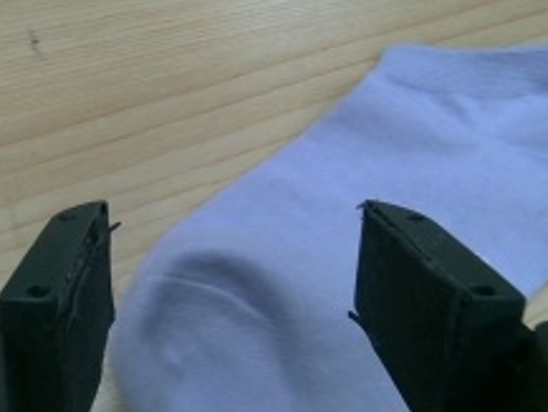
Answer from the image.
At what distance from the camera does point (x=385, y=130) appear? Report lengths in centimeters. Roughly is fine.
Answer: 19 cm.
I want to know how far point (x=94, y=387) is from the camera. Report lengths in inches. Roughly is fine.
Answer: 3 in.
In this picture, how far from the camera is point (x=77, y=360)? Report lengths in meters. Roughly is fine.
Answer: 0.08 m.
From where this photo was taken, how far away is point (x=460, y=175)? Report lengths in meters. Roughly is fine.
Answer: 0.19 m.
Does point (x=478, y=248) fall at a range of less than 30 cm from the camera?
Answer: Yes.
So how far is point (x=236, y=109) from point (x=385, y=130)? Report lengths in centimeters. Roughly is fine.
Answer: 5 cm.
